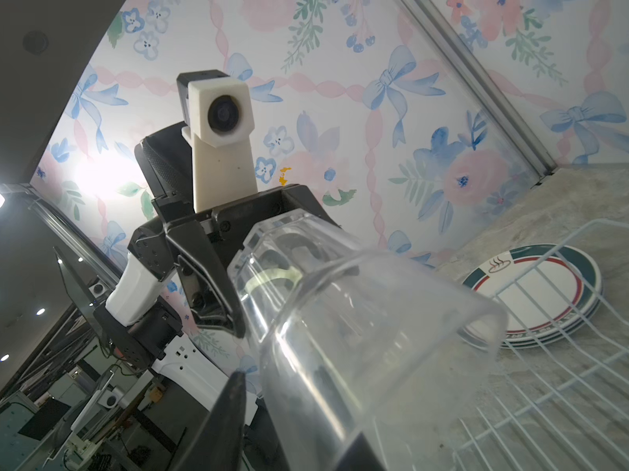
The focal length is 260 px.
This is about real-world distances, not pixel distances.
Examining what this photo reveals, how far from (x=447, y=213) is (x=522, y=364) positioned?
1.322ft

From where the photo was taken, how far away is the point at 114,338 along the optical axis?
40.0 cm

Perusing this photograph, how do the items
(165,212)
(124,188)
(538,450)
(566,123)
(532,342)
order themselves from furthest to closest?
(124,188) → (566,123) → (532,342) → (538,450) → (165,212)

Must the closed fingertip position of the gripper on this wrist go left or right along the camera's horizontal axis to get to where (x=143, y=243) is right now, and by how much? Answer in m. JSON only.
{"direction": "left", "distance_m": 0.173}

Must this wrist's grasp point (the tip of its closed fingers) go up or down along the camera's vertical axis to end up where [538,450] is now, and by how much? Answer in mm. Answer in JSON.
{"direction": "down", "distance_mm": 161}

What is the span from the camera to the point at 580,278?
15.72 inches

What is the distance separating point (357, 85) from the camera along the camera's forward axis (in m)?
0.65

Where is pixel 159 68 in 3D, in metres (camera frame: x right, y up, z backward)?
(-0.379, 0.382, -0.597)

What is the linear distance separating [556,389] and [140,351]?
1.823 feet

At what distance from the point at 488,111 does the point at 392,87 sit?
0.23 m

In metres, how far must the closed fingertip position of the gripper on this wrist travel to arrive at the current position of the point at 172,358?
0.44

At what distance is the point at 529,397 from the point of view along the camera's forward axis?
35.9 cm

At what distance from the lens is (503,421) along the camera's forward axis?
352 millimetres

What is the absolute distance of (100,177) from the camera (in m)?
0.66

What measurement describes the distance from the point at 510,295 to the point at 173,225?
50.7 centimetres

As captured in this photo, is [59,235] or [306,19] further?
[59,235]

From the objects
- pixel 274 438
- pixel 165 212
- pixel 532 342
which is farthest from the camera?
pixel 532 342

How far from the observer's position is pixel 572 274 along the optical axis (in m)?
0.42

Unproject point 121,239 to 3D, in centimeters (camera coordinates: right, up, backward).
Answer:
(-56.3, -1.1, -70.2)

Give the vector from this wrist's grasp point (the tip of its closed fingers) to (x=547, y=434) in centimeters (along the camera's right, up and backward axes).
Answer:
(26.2, -15.0, -23.0)

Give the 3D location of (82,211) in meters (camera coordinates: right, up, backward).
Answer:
(-0.674, 0.066, -0.683)

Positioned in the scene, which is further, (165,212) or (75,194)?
(75,194)

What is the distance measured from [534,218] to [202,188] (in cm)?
63.7

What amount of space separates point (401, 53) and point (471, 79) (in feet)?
0.53

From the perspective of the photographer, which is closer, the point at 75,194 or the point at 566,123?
the point at 566,123

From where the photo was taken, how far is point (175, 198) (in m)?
0.23

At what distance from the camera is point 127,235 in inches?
27.51
